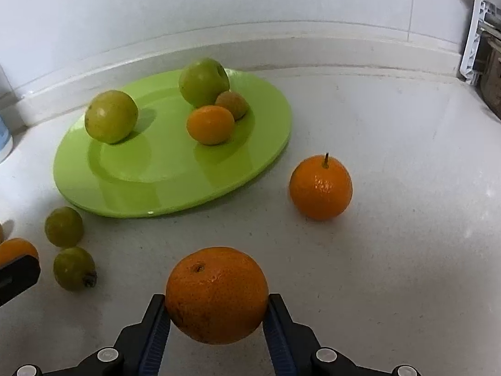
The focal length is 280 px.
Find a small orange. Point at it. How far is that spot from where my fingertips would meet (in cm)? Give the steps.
Where the fingertips would meet: at (218, 303), depth ≈ 12.9 cm
Small orange: at (320, 185), depth ≈ 15.8 cm
Ahead = object depth − fingertip depth = 15.8 − 12.9 = 2.9 cm
Right of the fingertips ≈ 6.1 cm
Down from the fingertips ≈ -6.0 cm
Total distance = √(ahead² + right² + down²) = √(2.9² + 6.1² + (-6.0)²) = 9.0 cm
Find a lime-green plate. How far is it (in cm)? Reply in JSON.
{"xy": [157, 171], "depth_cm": 21.9}
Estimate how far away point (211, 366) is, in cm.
13.5
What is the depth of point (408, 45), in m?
0.284
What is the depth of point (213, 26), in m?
0.286
